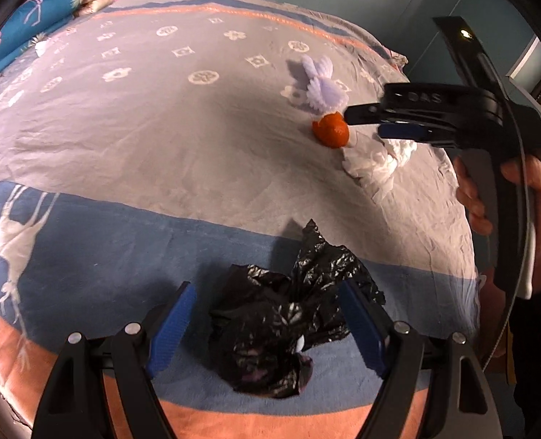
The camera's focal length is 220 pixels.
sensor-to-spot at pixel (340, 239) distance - 7.2 inches
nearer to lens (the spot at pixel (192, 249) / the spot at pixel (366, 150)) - the spot at pixel (192, 249)
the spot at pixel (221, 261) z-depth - 5.8 inches
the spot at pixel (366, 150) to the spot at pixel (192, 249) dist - 8.5 inches
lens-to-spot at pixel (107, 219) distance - 5.4 inches
